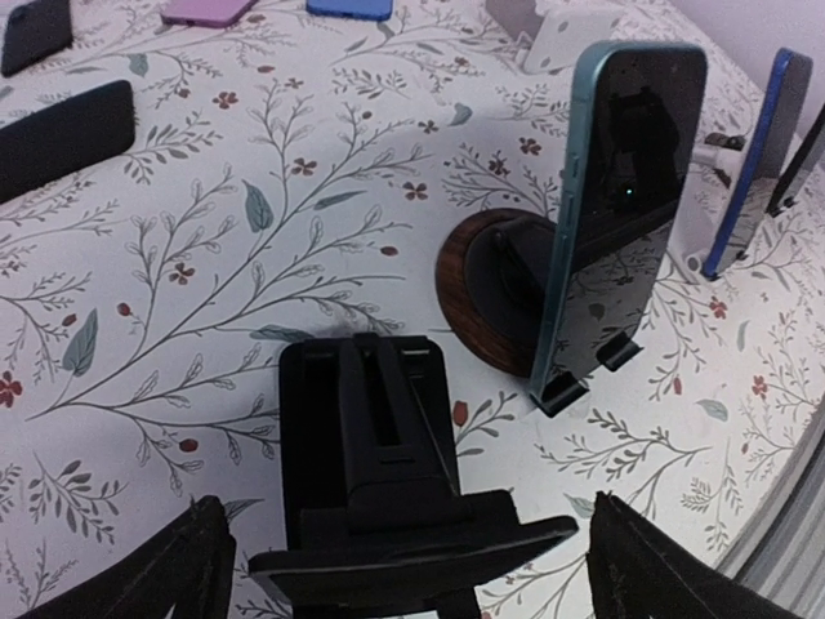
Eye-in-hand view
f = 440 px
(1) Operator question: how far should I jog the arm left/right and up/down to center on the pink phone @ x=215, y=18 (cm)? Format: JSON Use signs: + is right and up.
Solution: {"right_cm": -15, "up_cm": 17}
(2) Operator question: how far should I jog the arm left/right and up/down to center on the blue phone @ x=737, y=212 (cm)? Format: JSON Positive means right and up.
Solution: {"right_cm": 18, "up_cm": 5}
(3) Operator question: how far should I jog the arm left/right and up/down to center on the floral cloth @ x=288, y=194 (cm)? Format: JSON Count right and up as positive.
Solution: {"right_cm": -6, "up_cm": 4}
